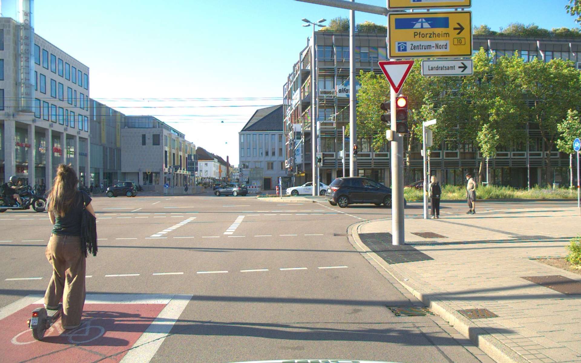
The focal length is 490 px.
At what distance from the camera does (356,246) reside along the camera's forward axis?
36.5 feet

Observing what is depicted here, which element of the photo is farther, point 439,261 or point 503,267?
point 439,261

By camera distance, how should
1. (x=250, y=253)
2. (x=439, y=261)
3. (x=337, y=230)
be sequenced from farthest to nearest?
1. (x=337, y=230)
2. (x=250, y=253)
3. (x=439, y=261)

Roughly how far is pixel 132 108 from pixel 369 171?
4629 cm

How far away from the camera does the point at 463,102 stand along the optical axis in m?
60.2

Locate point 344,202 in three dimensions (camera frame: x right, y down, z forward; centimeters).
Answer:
(250, 116, 2496)

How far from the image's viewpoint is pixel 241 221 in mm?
17689

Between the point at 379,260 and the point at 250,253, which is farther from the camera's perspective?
the point at 250,253

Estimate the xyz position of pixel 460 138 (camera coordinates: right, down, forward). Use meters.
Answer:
(22.09, -5.14, 65.38)

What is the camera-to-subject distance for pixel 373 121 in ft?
222

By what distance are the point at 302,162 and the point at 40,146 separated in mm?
40193

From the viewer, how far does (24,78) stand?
6087 cm

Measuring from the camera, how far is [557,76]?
57697mm

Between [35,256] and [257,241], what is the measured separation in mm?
4759

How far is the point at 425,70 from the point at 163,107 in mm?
28448

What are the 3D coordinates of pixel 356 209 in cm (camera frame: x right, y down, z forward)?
(298, 141, 2361)

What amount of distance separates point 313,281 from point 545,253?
4.75 metres

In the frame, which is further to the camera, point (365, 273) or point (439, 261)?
point (439, 261)

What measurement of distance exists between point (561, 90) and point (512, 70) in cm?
673

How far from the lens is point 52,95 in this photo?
234 ft

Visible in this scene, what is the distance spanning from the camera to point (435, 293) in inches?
255

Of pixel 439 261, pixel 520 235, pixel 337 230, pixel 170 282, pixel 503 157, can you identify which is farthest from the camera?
pixel 503 157

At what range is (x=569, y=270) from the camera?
751cm
